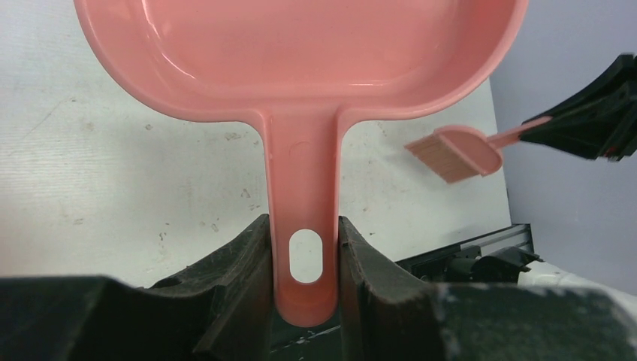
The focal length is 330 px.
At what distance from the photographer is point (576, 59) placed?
2.172 ft

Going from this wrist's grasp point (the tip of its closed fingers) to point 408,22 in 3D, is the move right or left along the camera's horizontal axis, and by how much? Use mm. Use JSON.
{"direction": "right", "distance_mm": 40}

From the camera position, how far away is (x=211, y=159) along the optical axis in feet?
1.375

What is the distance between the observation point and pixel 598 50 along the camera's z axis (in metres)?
0.631

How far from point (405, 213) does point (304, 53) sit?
0.499m

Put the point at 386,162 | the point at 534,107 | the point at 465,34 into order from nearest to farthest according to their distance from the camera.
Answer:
the point at 465,34
the point at 386,162
the point at 534,107

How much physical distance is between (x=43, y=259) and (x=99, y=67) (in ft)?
0.702

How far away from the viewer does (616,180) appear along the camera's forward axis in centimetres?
62.8

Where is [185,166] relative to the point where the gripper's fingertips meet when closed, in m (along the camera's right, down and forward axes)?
(-0.157, -0.039, 0.253)

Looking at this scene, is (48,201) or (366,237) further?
(366,237)

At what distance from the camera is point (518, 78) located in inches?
29.90

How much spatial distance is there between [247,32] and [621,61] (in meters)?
0.392

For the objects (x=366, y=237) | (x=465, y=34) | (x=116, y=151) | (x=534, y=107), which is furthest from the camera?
(x=534, y=107)

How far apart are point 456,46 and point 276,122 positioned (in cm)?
7.2

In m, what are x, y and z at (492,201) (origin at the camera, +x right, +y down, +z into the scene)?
(0.393, 0.037, 0.723)

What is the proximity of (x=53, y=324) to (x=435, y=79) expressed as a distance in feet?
0.407

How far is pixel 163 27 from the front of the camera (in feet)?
0.396

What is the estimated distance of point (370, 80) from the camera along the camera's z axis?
0.418ft

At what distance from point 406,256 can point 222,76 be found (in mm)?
520

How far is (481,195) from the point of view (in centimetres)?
70.6

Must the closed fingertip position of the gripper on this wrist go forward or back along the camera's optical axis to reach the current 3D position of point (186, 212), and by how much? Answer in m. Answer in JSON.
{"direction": "forward", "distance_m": 0.249}

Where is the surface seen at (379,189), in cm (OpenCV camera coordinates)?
(10.8, 0.8, 55.9)

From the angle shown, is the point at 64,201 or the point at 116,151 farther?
the point at 116,151

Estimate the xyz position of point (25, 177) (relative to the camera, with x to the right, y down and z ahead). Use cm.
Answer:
(-29.3, -0.8, 32.4)

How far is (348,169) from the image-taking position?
0.529 meters

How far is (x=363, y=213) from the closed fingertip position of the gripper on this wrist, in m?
0.397

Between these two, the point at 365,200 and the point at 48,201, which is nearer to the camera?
the point at 48,201
